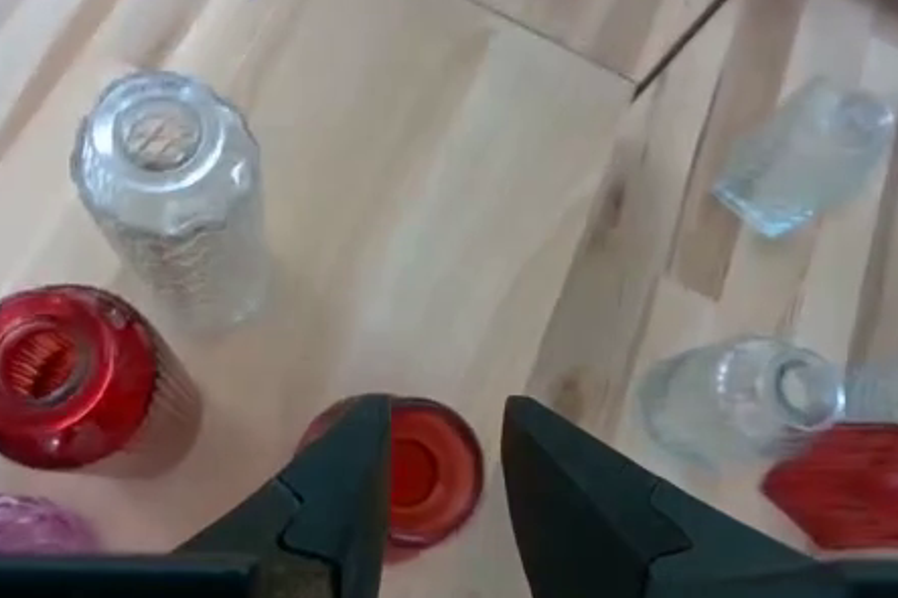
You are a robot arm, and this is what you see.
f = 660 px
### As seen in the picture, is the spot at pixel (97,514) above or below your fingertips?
below

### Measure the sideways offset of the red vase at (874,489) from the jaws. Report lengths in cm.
22.1 centimeters right

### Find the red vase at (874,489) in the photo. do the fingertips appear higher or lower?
higher

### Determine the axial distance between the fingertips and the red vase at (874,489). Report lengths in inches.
6.7 inches

